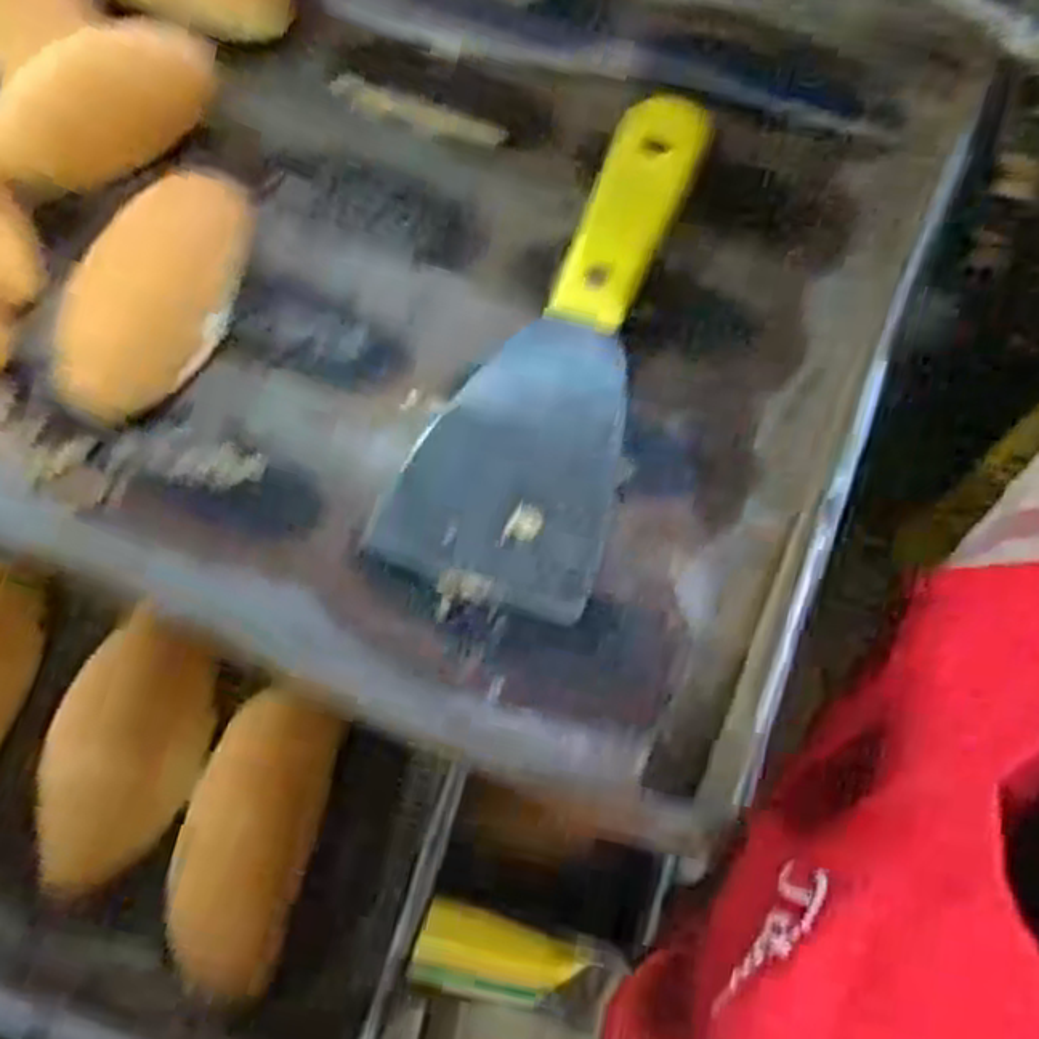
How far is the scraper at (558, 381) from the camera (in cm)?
37.6
